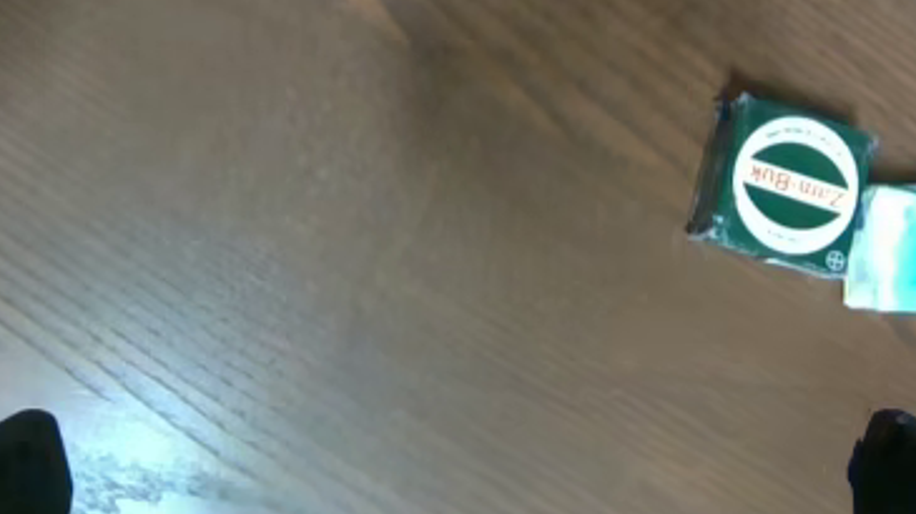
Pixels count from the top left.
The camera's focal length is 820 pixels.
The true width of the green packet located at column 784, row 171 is 2.5 inches.
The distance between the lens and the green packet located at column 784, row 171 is 13.0 inches.
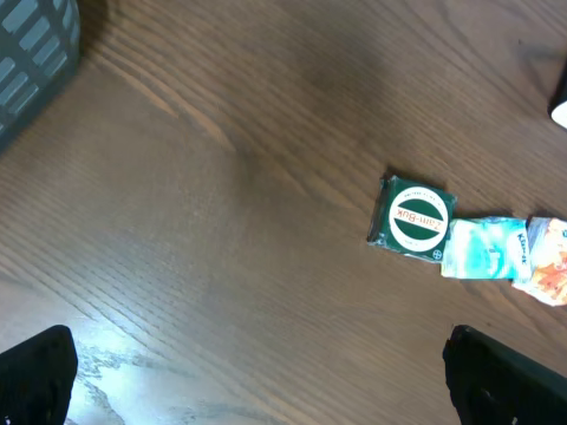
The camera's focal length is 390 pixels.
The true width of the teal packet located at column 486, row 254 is 2.1 inches.
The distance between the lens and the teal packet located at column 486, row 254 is 13.1 inches.
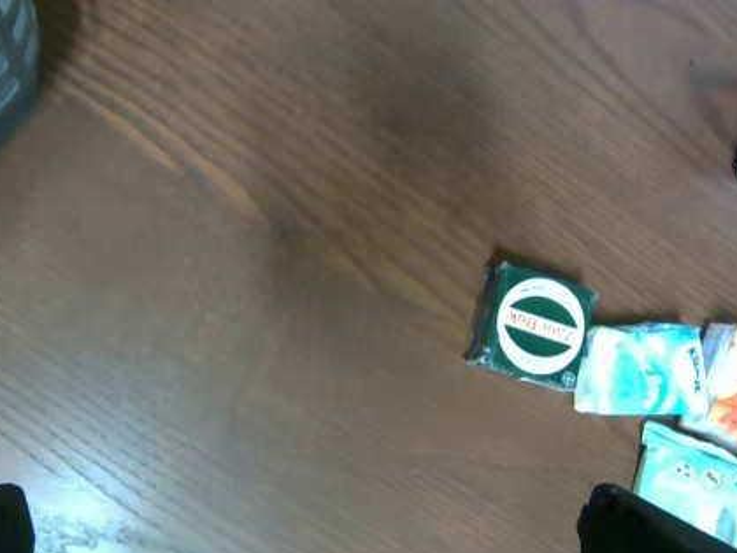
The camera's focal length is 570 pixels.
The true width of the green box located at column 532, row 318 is 2.5 inches.
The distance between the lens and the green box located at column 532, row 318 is 13.0 inches.
